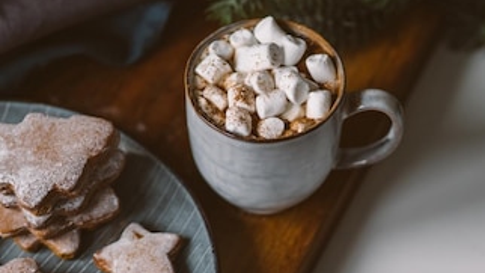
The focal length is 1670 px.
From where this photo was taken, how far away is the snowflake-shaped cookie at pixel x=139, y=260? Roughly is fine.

90 cm

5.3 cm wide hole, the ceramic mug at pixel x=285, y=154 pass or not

no

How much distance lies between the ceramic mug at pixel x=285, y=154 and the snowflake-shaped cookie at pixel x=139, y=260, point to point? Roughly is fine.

10 cm

